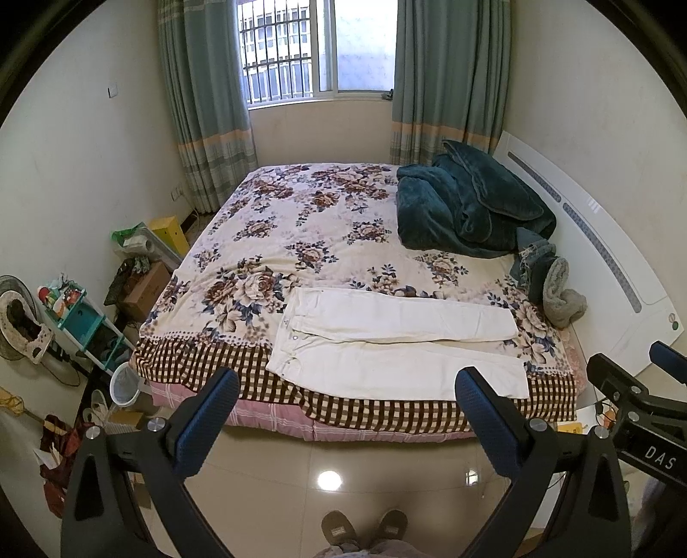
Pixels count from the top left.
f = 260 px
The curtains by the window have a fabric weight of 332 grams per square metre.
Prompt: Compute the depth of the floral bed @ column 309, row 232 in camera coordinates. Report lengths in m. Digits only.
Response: 1.22

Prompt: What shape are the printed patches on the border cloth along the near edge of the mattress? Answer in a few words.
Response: Small squares, in a check pattern

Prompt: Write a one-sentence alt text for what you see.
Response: Two open black robot grippers face a bed with white trousers laid out on it, in a room with a curtained window.

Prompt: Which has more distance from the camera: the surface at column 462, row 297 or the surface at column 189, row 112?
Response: surface at column 189, row 112

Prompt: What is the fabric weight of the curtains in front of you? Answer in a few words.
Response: 332 grams per square metre

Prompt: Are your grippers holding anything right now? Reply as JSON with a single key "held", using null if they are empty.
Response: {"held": null}

